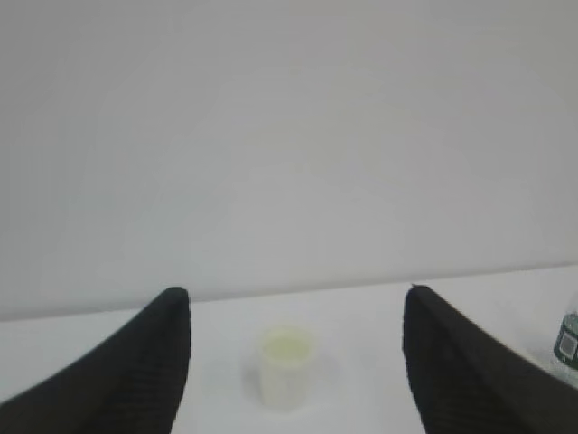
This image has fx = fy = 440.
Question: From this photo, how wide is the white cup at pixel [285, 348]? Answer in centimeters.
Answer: 5.6

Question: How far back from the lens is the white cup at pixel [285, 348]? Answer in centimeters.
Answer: 54.2

